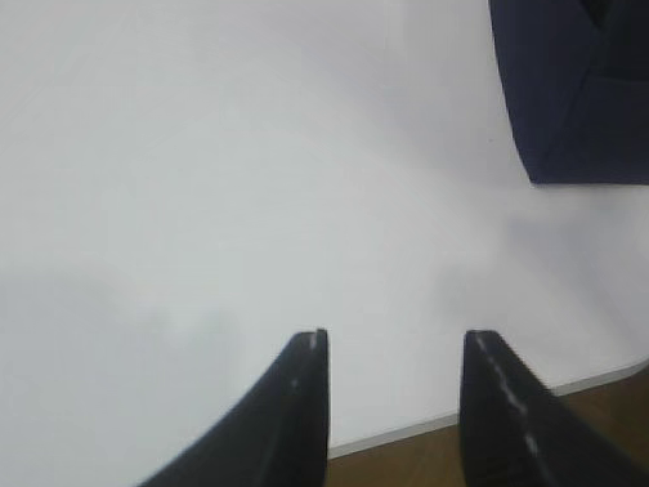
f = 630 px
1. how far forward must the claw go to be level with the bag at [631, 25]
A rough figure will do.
0.23 metres.
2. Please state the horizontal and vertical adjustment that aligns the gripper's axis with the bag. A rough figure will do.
0.12 metres to the right, 0.04 metres up.
